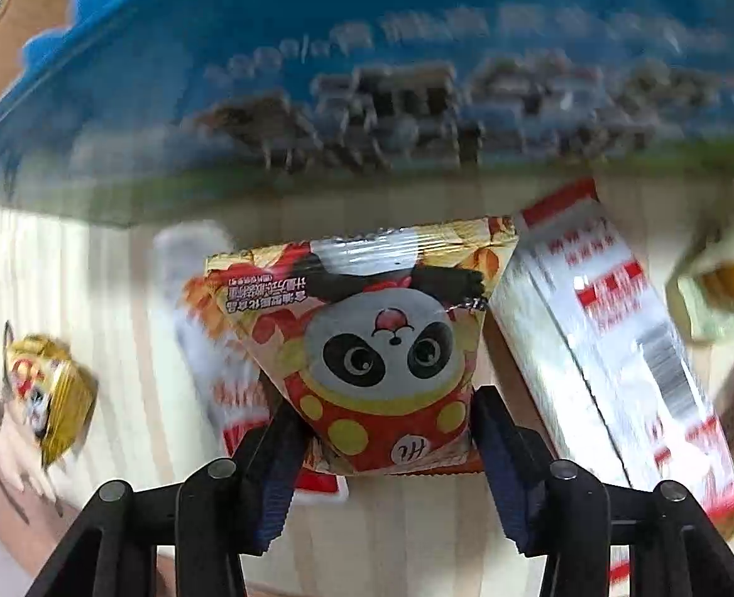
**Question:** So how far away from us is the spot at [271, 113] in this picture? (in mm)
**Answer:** It's about 81 millimetres away.

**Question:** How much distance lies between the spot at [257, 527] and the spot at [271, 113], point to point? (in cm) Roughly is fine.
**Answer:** I get 9 centimetres.

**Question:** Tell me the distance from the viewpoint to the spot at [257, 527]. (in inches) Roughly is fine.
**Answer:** About 3 inches.

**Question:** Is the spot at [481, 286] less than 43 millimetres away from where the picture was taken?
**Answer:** no

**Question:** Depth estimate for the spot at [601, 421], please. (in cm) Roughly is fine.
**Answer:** Somewhere near 11 centimetres.

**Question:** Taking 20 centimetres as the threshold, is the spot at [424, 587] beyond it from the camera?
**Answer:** no

